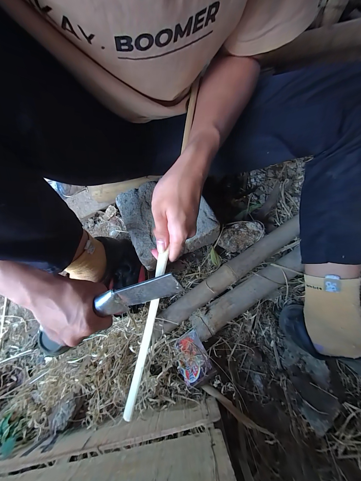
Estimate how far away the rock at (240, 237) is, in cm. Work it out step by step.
Endpoints: (222, 248), (258, 222)
Real size ≈ 11.5 cm
Apparent size = √((258 - 222)² + (248 - 222)²) = 44 px
Focal length ≈ 180 px
Depth = focal length × real size / apparent size = 180 × 11.5 / 44 = 47.0 cm
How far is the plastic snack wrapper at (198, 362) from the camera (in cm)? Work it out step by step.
Endpoints: (180, 337), (204, 384)
Real size ≈ 10.7 cm
Apparent size = √((204 - 180)² + (384 - 337)²) = 53 px
Depth = focal length × real size / apparent size = 180 × 10.7 / 53 = 36.3 cm
